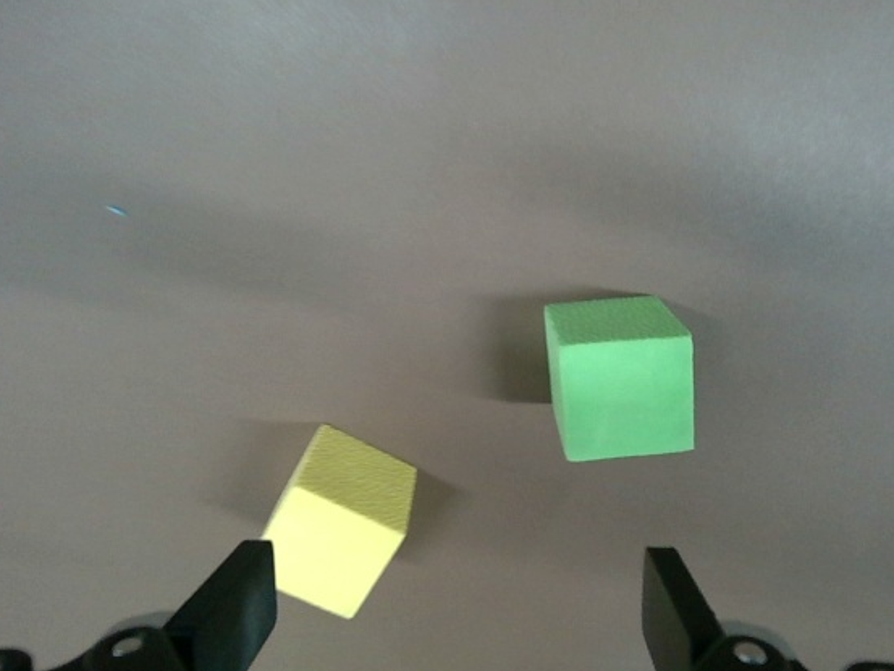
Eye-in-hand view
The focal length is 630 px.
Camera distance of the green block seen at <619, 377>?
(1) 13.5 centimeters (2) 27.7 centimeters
(2) 27.7 centimeters
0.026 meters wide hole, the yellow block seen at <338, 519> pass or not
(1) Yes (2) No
(2) No
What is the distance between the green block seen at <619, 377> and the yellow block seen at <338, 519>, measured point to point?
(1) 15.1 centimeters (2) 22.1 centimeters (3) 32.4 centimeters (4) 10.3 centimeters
(1) 15.1 centimeters
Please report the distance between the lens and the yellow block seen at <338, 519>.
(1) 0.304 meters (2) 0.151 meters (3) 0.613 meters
(1) 0.304 meters
